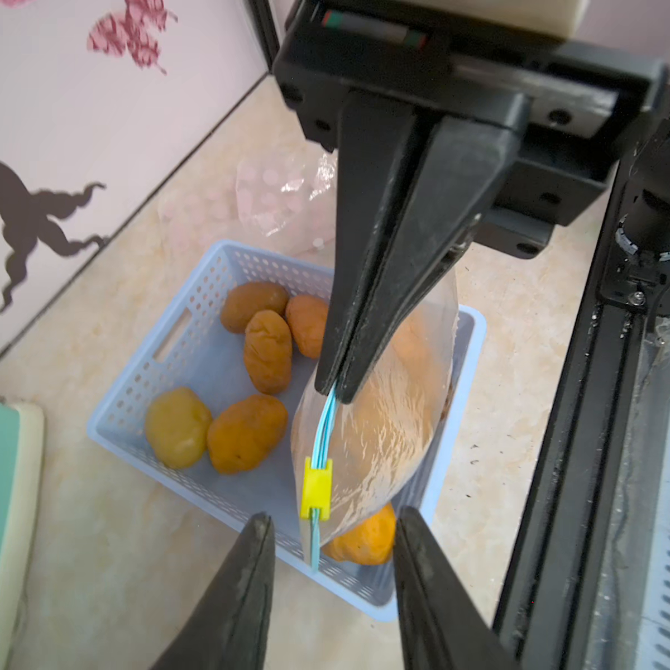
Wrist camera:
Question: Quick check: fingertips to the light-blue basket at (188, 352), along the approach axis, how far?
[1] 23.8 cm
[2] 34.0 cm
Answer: [2]

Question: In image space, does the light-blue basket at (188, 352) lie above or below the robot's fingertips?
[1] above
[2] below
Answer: [1]

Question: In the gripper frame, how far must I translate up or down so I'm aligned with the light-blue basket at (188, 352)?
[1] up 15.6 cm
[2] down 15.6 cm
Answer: [2]

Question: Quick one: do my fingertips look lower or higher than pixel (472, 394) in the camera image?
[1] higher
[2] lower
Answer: [2]

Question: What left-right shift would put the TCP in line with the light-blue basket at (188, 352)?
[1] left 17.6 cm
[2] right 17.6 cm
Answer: [1]

